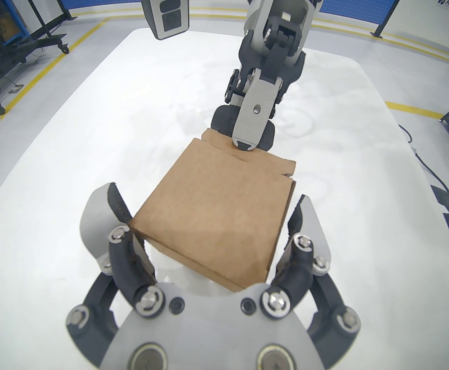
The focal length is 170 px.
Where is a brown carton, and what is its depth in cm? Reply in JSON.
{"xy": [218, 197], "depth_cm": 10.7}
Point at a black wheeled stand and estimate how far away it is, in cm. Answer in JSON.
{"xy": [49, 38], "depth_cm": 154.6}
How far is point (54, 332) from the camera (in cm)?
12.4
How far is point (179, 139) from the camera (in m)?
0.237
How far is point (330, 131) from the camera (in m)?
0.265
